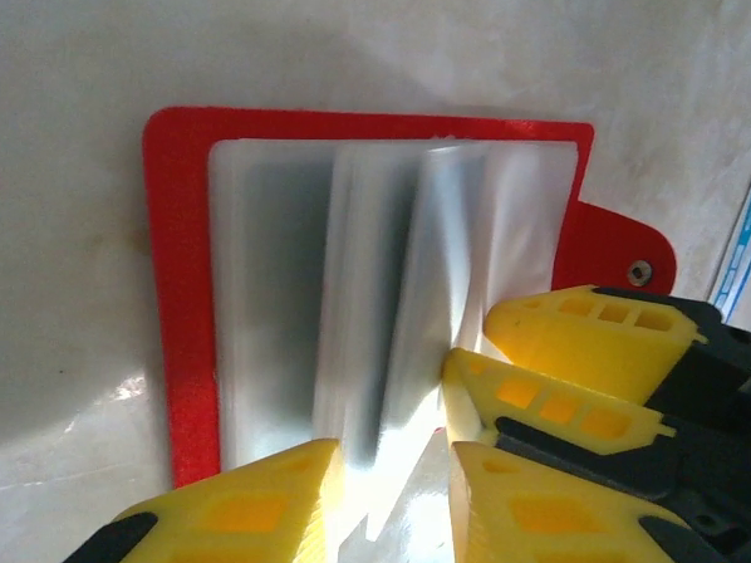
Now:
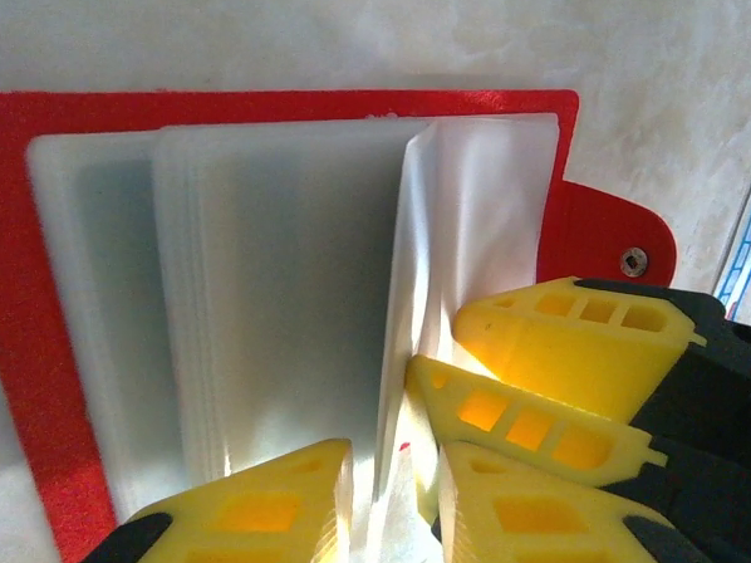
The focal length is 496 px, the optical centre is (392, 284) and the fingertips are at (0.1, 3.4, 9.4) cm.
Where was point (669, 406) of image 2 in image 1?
[673, 391]
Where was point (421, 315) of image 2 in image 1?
[460, 313]
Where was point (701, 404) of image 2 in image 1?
[700, 388]
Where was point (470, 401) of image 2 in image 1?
[506, 385]
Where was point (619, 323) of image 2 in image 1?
[633, 323]
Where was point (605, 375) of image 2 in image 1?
[618, 364]
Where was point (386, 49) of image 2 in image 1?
[449, 84]
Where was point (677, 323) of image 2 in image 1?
[682, 325]
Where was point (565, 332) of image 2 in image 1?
[585, 330]
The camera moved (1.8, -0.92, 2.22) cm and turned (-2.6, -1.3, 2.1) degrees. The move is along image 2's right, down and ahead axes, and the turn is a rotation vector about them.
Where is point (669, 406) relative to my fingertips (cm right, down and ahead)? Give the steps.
In image 1: (673, 391)
Lens distortion: small
With the camera's turn undone = (673, 391) rotated by (2.6, 1.3, -2.1) degrees = (689, 358)
Parallax in y = 358 − 406 = -48 px
Pixels from centre = 358 − 284 = 74 px
Depth = (focal length × move down − pixels from centre × move ahead) ÷ parallax = (496 × (-0.92) − 74 × 2.22) ÷ (-48) = (-456.32 − 164.28) ÷ (-48) = -620.6 ÷ (-48) = 12.9 cm
Right of the camera = (x − centre x) × depth ÷ focal length = (669 − 392) × 12.9 ÷ 496 = 7.2 cm
Down from the camera = (y − centre y) × depth ÷ focal length = (406 − 284) × 12.9 ÷ 496 = 3.2 cm
From the fingertips = (right, down, depth) − fingertips = (7.2, 3.2, 12.9) − (0.1, 3.4, 9.4) = (7.1, -0.2, 3.5) cm
Between the fingers? no
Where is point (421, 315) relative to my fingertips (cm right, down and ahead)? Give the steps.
In image 1: (460, 313)
Lens distortion: small
With the camera's turn undone = (460, 313) rotated by (2.6, 1.3, -2.1) degrees = (472, 288)
Parallax in x = 472 − 421 = 51 px
Pixels from centre = 472 − 392 = 80 px
Depth = (focal length × move right − pixels from centre × move ahead) ÷ parallax = (496 × 1.8 − 80 × 2.22) ÷ 51 = (892.8 − 177.6) ÷ 51 = 715.2 ÷ 51 = 14.0 cm
Right of the camera = (x − centre x) × depth ÷ focal length = (421 − 392) × 14.0 ÷ 496 = 0.8 cm
Down from the camera = (y − centre y) × depth ÷ focal length = (315 − 284) × 14.0 ÷ 496 = 0.9 cm
From the fingertips = (right, down, depth) − fingertips = (0.8, 0.9, 14.0) − (0.1, 3.4, 9.4) = (0.7, -2.5, 4.6) cm
Between the fingers? no
